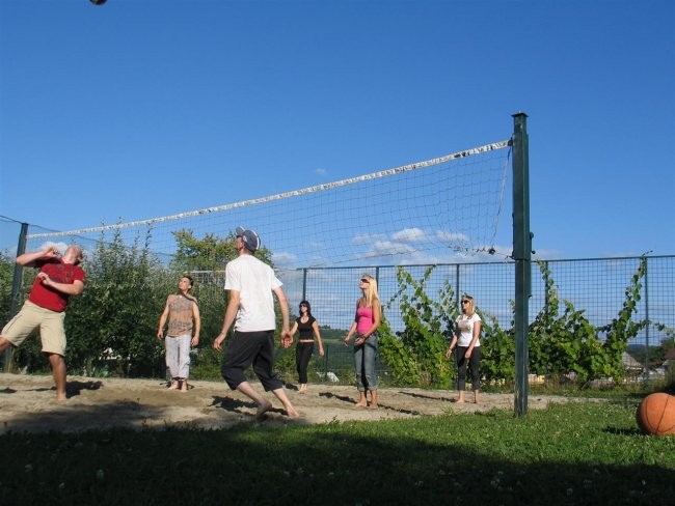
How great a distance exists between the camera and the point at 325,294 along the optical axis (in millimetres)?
16172

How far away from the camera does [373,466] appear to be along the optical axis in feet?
16.3

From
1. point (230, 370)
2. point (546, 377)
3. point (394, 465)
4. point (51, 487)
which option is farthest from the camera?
point (546, 377)

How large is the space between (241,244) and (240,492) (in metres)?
3.92

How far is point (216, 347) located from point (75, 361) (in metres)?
8.39

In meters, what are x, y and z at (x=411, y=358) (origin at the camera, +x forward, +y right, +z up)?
(15.14, 1.59, -2.26)

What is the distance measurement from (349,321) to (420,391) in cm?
311

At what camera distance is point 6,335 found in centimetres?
822

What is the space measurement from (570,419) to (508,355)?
6.23 meters

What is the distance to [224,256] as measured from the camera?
149ft

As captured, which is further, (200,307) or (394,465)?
(200,307)

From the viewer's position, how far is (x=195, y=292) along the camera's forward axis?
16.9 metres

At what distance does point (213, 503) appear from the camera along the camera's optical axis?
12.7 feet

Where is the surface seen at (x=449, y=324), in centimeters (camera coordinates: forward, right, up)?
(1506, 238, -152)

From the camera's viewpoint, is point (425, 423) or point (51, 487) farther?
point (425, 423)

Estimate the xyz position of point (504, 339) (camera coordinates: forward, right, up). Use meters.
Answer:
(14.46, 3.41, -1.77)

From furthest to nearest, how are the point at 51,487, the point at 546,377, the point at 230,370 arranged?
the point at 546,377, the point at 230,370, the point at 51,487

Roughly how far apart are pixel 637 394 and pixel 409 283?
5046 mm

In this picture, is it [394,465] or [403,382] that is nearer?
[394,465]

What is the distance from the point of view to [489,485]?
4430 millimetres

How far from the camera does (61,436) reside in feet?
19.0

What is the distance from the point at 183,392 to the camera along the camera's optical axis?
10.1 m

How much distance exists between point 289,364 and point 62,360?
8.26 metres
